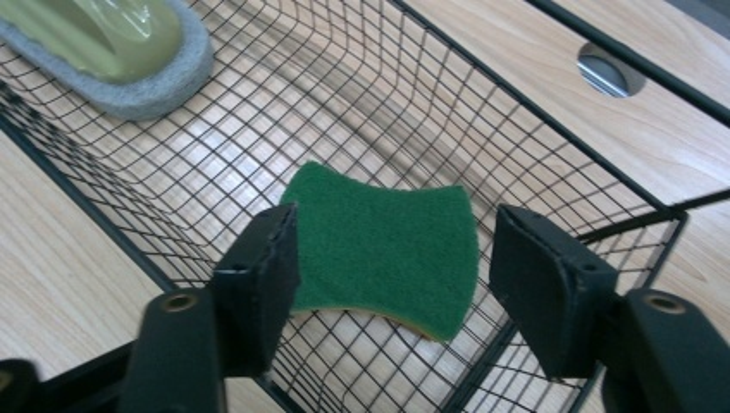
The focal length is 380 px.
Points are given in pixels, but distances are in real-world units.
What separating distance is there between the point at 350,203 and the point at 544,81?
165 millimetres

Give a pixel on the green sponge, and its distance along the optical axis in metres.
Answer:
[388,246], 0.179 metres

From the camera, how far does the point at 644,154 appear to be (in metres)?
0.238

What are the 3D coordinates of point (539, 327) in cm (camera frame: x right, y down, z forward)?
(3.6, 2.5, 7.7)

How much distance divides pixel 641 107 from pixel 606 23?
0.232 ft

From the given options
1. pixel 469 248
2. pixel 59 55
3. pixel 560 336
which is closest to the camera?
pixel 560 336

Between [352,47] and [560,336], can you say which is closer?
[560,336]

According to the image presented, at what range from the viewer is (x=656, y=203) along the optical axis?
0.467 feet

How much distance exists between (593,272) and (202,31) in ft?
0.763

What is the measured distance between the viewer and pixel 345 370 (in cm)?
18.5

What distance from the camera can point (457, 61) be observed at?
9.82 inches

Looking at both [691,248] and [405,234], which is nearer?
[405,234]

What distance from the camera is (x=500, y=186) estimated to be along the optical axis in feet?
0.730

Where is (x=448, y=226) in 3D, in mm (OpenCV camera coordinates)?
(41, 10, 183)

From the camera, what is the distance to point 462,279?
0.175 meters

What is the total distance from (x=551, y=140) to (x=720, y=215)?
0.111m

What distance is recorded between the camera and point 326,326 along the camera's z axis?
19.0cm

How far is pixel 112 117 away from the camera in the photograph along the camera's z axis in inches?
8.50
